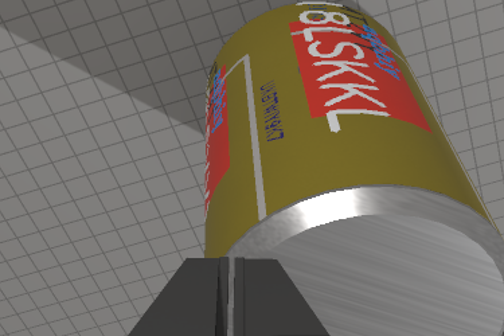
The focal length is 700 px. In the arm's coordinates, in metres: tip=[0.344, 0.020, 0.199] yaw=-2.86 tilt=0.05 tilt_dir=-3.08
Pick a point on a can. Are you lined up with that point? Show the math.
Can: at (352, 198)
Going straight down, the gripper lands at: (221, 15)
Offset right in the image ≈ 0.026 m
Offset up in the image ≈ 0.006 m, after correcting for the viewing angle (in raw pixels, the point is below the landing spot)
Image right, in the arm's axes = (cos(yaw), sin(yaw)) = (cos(-2.86), sin(-2.86)) = (-0.961, -0.278)
Image up, in the arm's axes = (-sin(yaw), cos(yaw)) = (0.278, -0.961)
Move = offset right × image right + offset up × image up = 0.026 × (-0.961, -0.278) + 0.006 × (0.278, -0.961) = (-0.023, -0.013) m
Goal = tip + move = (0.344, 0.020) + (-0.023, -0.013) = (0.321, 0.007) m
Length of the move = √((-0.023)² + (-0.013)²) = 0.026 m
Lined up (within 0.02 m)? 0.026 ≥ 0.02, so no
